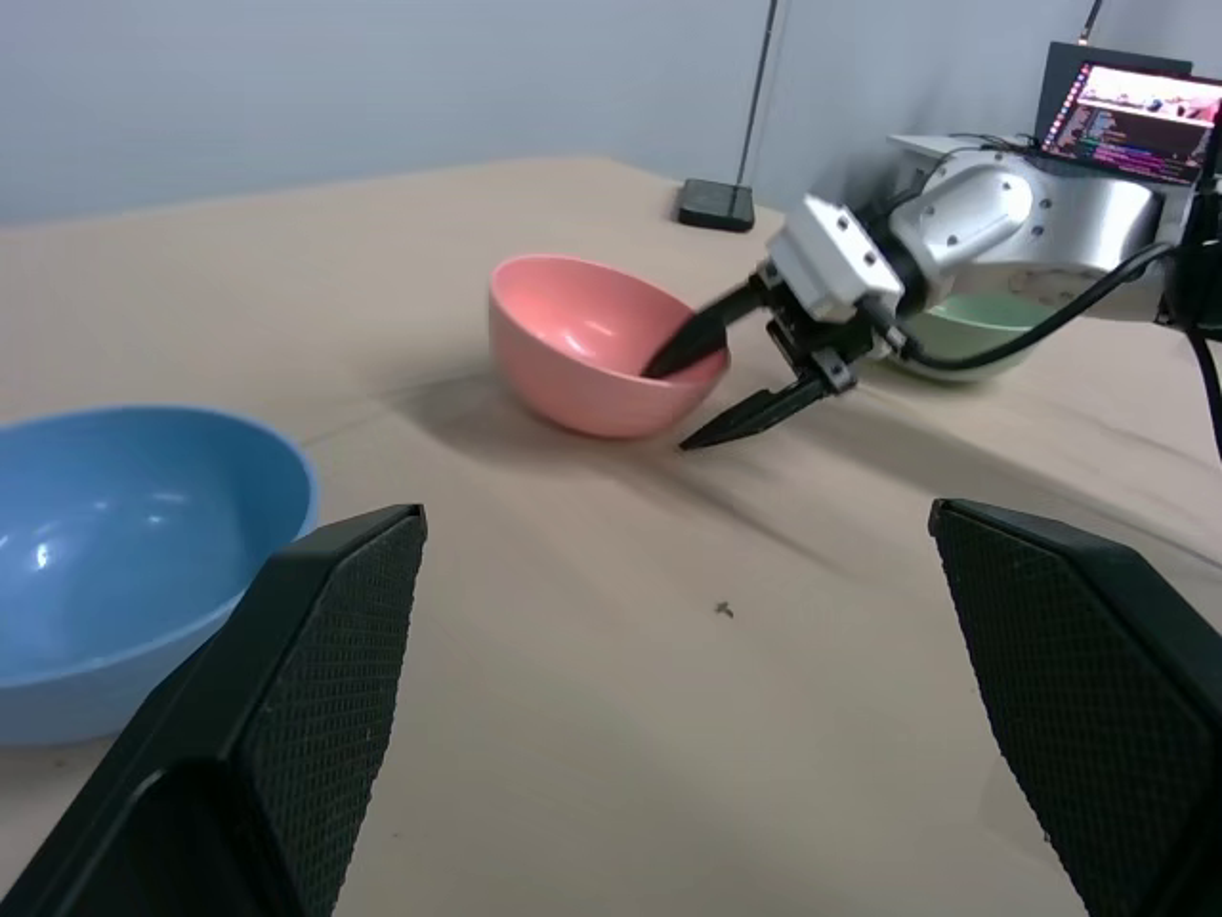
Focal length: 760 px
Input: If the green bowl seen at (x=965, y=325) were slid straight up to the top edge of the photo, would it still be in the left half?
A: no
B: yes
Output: A
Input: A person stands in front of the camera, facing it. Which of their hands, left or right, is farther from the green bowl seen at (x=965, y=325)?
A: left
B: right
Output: B
